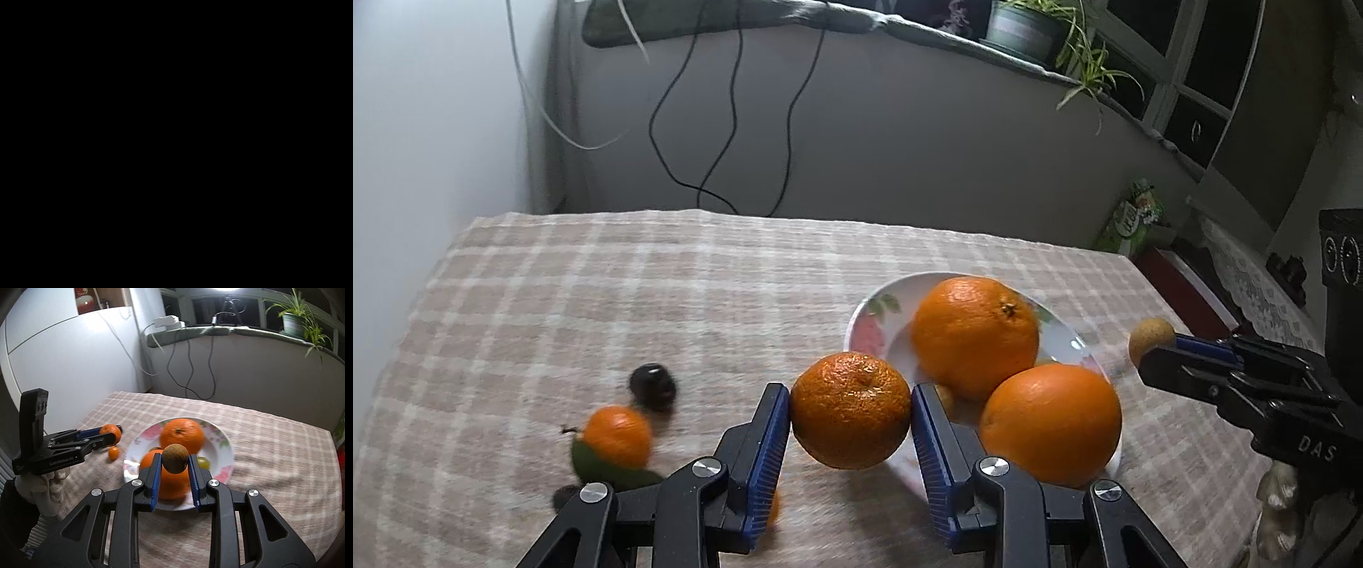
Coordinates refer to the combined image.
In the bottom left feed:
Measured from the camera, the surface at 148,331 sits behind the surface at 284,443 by 380 millimeters.
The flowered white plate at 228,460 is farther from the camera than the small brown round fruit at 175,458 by 69 millimeters.
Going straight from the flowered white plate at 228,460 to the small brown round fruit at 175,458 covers 109 millimeters.
